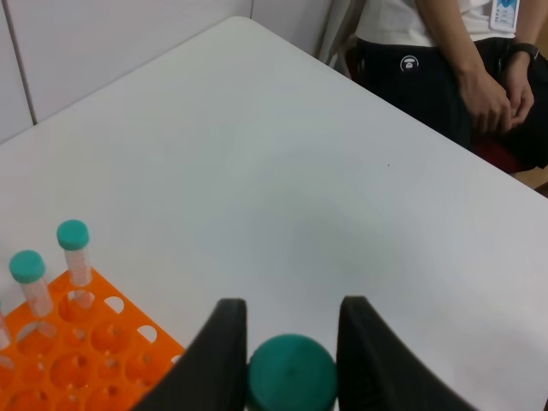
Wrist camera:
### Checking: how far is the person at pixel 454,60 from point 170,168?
643mm

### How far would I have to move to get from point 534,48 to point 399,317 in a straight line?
772mm

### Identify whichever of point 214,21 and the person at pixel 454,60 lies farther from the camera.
The person at pixel 454,60

